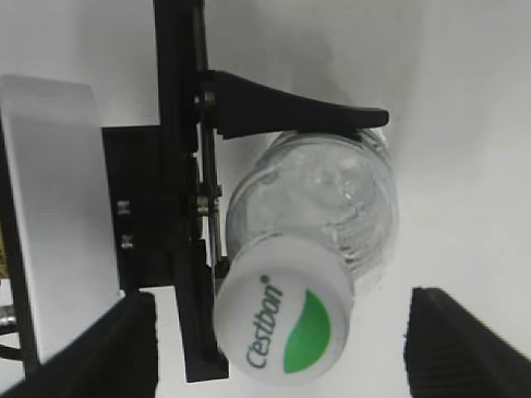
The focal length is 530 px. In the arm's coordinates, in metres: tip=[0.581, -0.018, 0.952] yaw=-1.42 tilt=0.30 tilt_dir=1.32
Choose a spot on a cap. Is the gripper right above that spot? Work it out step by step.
Cap: at (282, 322)
Where the gripper would land: (287, 321)
Gap right in the image ≈ -0.002 m
Gap up in the image ≈ 0.000 m
Image right, in the arm's axes = (cos(yaw), sin(yaw)) = (cos(-1.42), sin(-1.42)) = (0.150, -0.989)
Image up, in the arm's axes = (-sin(yaw), cos(yaw)) = (0.989, 0.150)
Move = gap right * image right + gap up * image up = -0.002 * (0.150, -0.989) + 0.000 * (0.989, 0.150) = (0.000, 0.002) m
Target = tip + move = (0.581, -0.018) + (0.000, 0.002) = (0.581, -0.016) m
Length of the move = sqrt(0.000^2 + 0.002^2) = 0.002 m
Lined up (within 0.02 m)? 0.002 < 0.02, so yes
